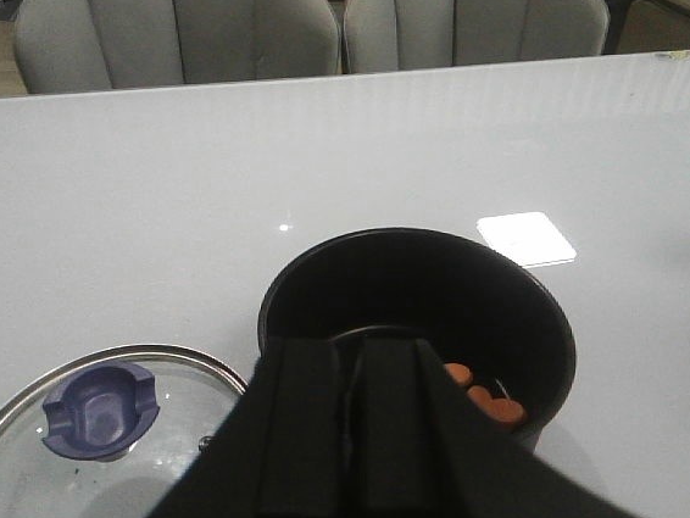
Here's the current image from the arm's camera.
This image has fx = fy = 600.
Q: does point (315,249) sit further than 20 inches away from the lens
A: Nope.
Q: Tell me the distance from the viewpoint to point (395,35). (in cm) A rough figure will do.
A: About 106 centimeters.
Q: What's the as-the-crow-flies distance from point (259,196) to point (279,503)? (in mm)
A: About 523 millimeters.
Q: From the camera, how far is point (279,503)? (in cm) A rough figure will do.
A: About 7 centimeters.
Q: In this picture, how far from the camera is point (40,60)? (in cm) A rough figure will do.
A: About 85 centimeters.
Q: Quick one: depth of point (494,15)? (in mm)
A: About 1093 millimeters.
